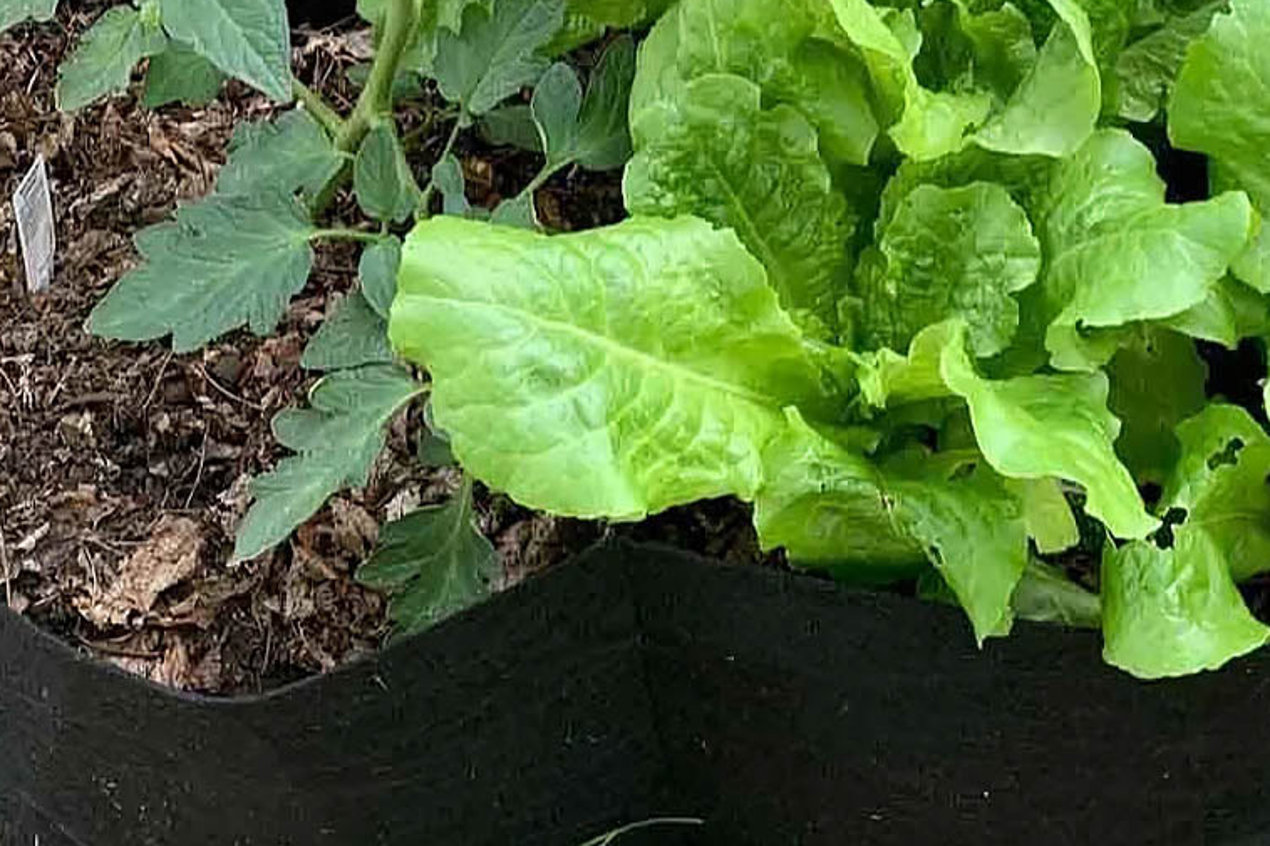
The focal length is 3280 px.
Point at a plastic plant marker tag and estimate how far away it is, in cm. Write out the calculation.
Location: (36, 228)
Endpoints: (34, 163), (39, 294)
Size in pixels = √((39 - 34)² + (294 - 163)²) = 131 px
Physical size ≈ 6.1 cm
Distance from the camera = focal length × physical size / size in pixels = 3280 × 6.1 / 131 = 152.7 cm
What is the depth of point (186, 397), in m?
1.538
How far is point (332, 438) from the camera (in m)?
1.351
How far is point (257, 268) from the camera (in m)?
1.375
